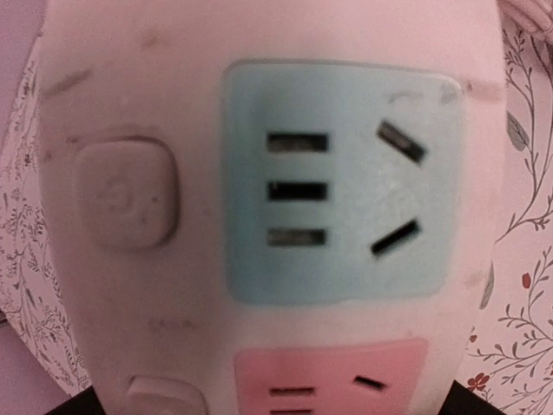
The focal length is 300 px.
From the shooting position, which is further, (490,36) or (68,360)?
(68,360)

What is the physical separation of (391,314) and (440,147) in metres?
0.031

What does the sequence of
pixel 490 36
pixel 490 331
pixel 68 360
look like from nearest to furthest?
pixel 490 36
pixel 490 331
pixel 68 360

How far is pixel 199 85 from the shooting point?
0.141 ft

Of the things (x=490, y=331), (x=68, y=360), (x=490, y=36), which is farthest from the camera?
(x=68, y=360)

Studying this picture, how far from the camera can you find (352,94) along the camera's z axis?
0.141ft

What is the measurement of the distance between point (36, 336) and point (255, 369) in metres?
0.442

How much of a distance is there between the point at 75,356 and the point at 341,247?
0.378 m

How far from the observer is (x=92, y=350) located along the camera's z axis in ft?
0.167

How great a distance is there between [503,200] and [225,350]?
17.8 cm

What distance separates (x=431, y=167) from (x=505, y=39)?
18.2 cm

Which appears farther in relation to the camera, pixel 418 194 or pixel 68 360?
pixel 68 360

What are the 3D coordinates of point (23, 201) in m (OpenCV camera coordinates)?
(-0.305, -0.005, 0.268)

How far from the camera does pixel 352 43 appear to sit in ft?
0.135

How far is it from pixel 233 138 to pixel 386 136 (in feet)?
0.079

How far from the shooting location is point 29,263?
0.907ft

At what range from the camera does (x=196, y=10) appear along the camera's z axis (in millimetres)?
40

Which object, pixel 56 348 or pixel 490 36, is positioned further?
pixel 56 348

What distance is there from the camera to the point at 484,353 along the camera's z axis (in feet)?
0.501

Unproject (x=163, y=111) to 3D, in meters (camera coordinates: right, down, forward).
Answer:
(-0.018, -0.015, 0.043)

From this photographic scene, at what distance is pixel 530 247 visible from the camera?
140 mm

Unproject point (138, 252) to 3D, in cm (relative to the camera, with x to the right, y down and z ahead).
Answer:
(-2.4, 0.8, 4.7)

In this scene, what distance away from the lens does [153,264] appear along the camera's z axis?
47 mm
